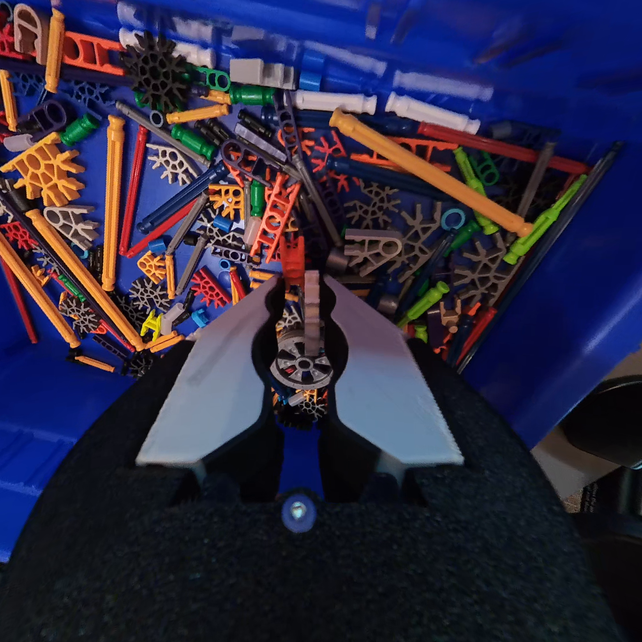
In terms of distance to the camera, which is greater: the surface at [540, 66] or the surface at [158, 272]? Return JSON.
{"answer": "surface at [158, 272]"}

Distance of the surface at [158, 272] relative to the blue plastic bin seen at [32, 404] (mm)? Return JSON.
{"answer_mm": 115}

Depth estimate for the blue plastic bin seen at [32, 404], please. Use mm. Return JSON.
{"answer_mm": 177}

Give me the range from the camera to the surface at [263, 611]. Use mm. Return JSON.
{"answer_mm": 42}

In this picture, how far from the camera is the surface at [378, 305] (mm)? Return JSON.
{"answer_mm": 151}

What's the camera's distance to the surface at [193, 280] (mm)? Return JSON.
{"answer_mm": 158}

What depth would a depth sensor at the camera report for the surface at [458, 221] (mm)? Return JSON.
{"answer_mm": 133}

